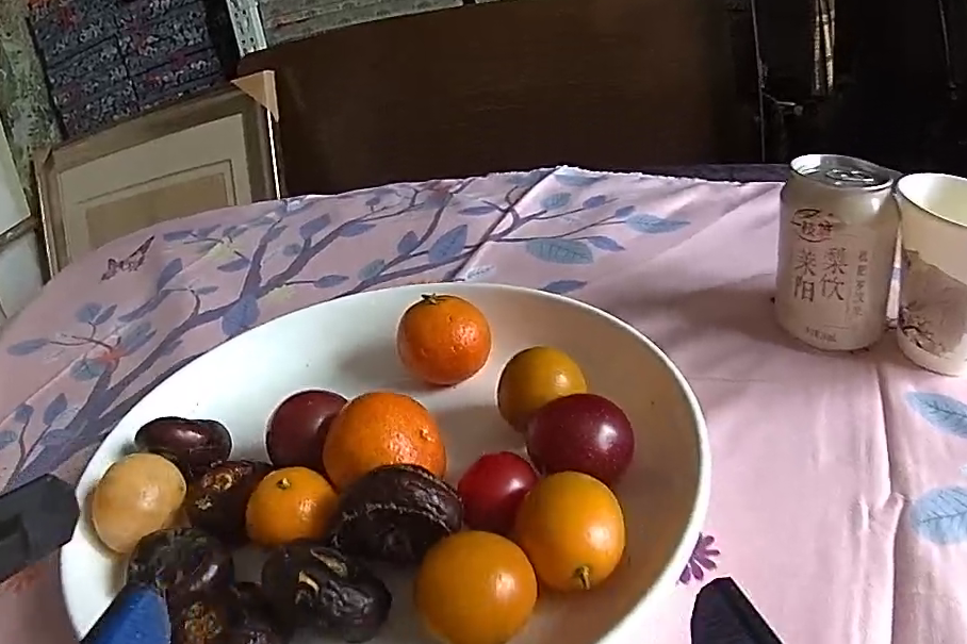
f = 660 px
> Which side, right or left, should the arm veer to avoid clipping the pale round fruit located at (138, 500)?
right
> To close the gap between the tangerine located at (445, 339) and the pale round fruit located at (138, 500) by moving only the tangerine located at (445, 339), which way should the arm slide it in the image, left or right?
left
> Were the photo printed and hung upside down on a wall, which of the pale round fruit located at (138, 500) or the paper cup would be seen nearer the floor?
the paper cup
> To set a cup down right next to the paper cup, which side of the image should it go on, right or left?
right
> Would it be false to say the paper cup is to the left of the tangerine located at (445, 339) from the camera's view?
yes
> Reading the photo as a north-up map, which of the paper cup or the pale round fruit located at (138, 500) would you reach first when walking in from its southern edge?
the pale round fruit
